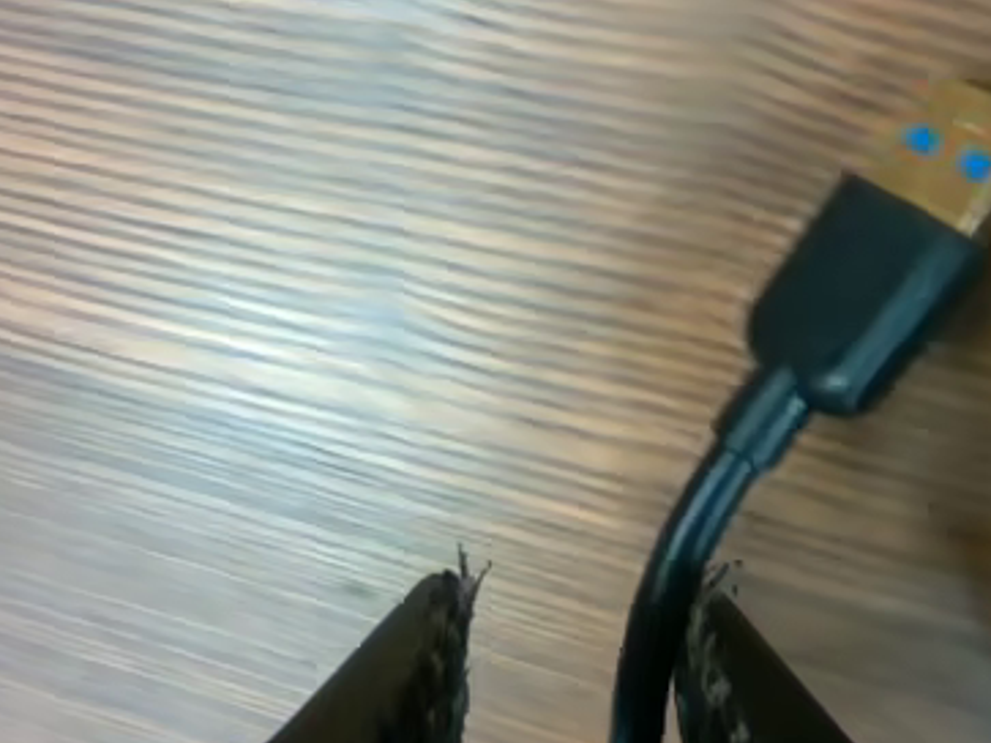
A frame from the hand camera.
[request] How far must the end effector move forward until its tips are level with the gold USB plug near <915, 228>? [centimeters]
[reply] 1
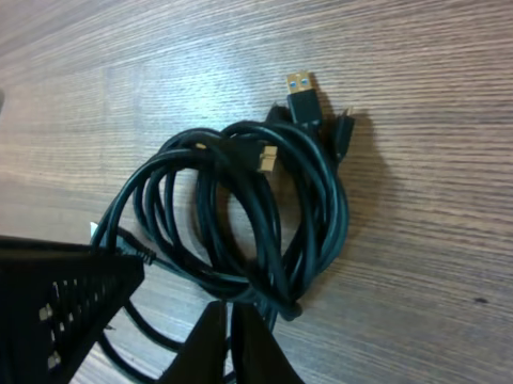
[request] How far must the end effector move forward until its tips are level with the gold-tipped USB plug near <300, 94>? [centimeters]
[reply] 11
